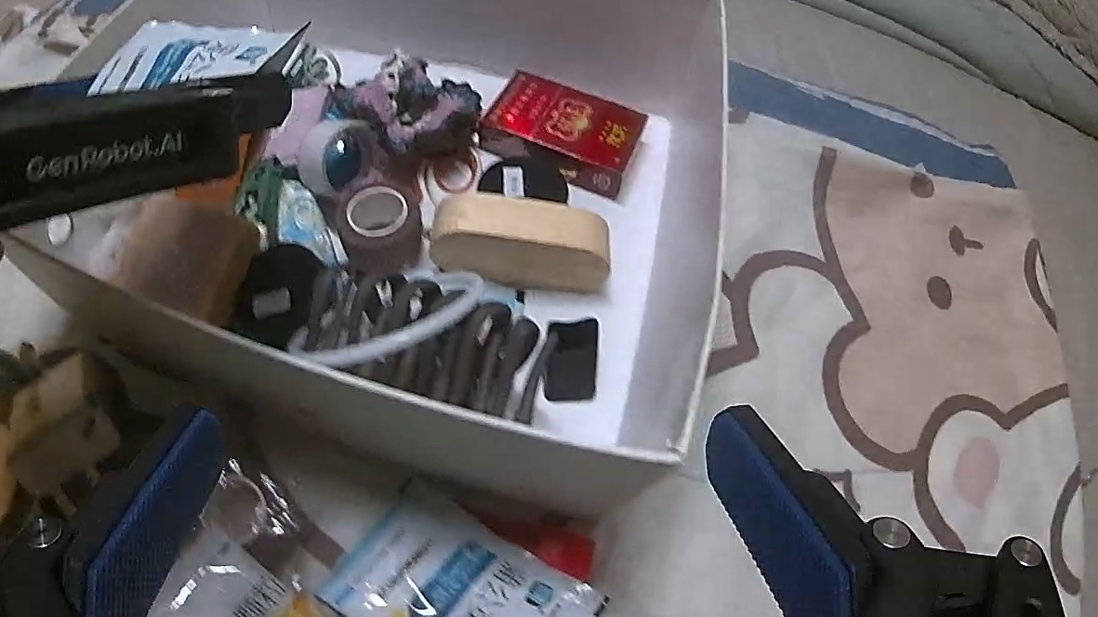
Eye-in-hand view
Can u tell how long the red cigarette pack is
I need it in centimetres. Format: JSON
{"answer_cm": 8.6}
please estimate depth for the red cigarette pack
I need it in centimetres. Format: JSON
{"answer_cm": 31.7}
